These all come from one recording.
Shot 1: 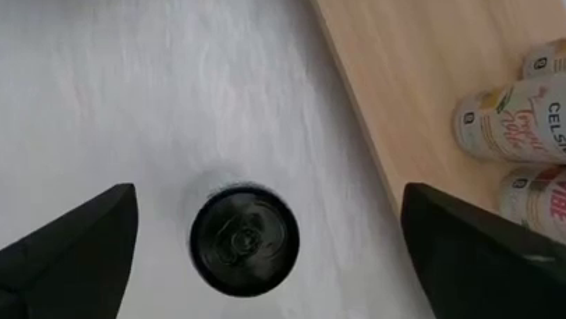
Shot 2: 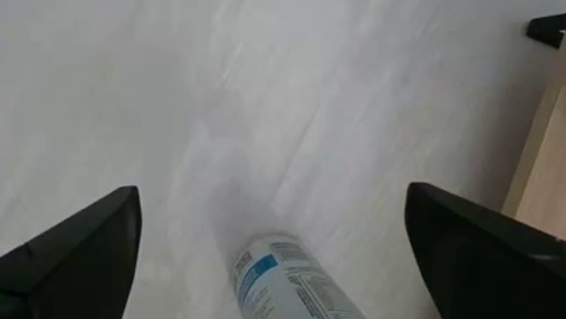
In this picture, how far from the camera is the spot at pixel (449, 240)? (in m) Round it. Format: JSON {"value_m": 0.09}
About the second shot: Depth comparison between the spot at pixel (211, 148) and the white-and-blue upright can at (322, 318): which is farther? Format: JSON {"value": "spot at pixel (211, 148)"}
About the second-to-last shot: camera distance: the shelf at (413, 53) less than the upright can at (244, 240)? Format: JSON {"value": false}
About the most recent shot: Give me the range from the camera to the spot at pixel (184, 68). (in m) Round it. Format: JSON {"value_m": 0.28}
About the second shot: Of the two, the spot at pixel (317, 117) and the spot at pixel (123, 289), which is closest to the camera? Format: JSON {"value": "spot at pixel (123, 289)"}
